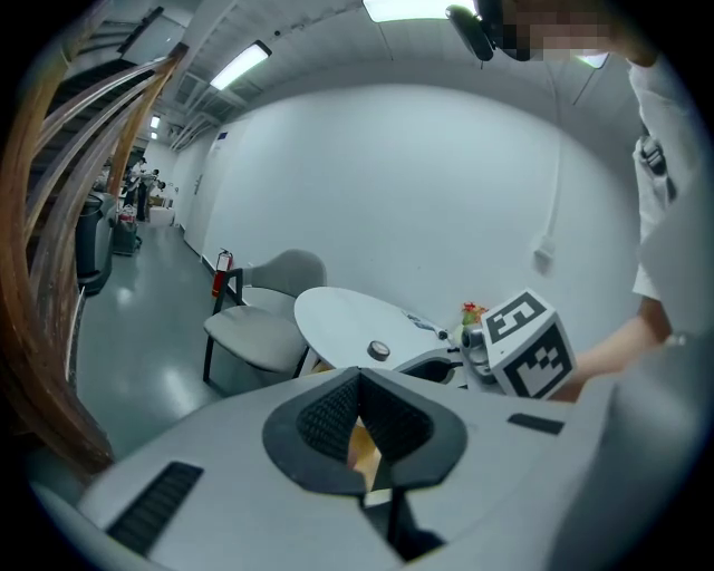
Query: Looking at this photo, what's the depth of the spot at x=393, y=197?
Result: 32 in
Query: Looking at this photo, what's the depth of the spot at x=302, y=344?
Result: 30 in
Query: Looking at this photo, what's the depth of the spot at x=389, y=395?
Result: 3 in
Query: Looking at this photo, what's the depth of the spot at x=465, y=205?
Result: 27 in
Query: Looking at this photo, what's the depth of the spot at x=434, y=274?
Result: 30 in
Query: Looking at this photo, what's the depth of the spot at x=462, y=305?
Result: 28 in
